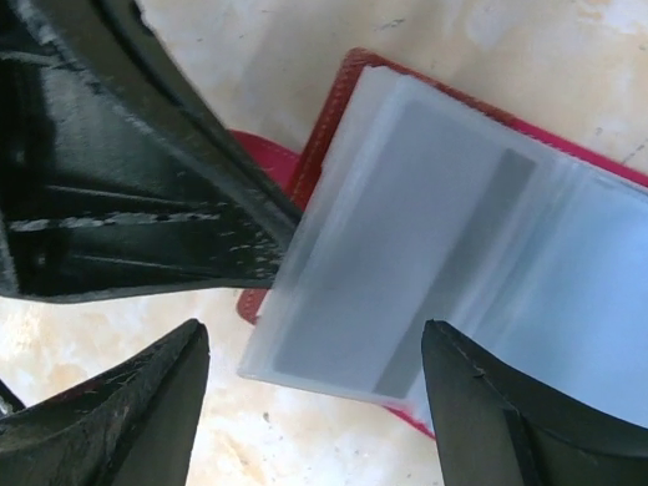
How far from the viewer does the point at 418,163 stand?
0.143 metres

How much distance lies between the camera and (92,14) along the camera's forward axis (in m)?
0.110

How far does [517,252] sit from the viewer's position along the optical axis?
164 millimetres

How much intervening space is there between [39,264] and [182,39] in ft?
0.377

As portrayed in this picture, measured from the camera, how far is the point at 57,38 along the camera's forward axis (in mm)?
99

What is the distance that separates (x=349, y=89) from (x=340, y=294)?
0.077 m

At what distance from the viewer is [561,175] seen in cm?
16.2

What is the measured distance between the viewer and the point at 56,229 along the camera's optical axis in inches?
5.39

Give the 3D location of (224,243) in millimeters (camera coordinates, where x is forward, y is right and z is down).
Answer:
(144, -26, 0)

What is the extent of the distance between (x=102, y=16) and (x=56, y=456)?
94 millimetres

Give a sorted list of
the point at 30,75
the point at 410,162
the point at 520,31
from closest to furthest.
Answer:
1. the point at 30,75
2. the point at 410,162
3. the point at 520,31

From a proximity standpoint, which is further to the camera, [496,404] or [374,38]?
[374,38]

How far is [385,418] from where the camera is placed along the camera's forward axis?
0.620ft

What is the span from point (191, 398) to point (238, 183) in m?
0.053

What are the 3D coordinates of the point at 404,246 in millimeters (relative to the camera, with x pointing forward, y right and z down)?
(150, 22, 1)

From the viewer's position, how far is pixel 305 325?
5.87 inches

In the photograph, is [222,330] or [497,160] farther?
[222,330]

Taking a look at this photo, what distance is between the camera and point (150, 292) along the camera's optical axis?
147mm

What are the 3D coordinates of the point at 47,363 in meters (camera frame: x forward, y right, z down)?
(0.251, -0.129, 0.056)

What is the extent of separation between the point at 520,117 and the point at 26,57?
0.133m

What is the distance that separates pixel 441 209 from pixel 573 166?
0.046m

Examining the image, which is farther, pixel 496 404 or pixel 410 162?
pixel 410 162

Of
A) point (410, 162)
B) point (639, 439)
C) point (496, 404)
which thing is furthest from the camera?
point (410, 162)
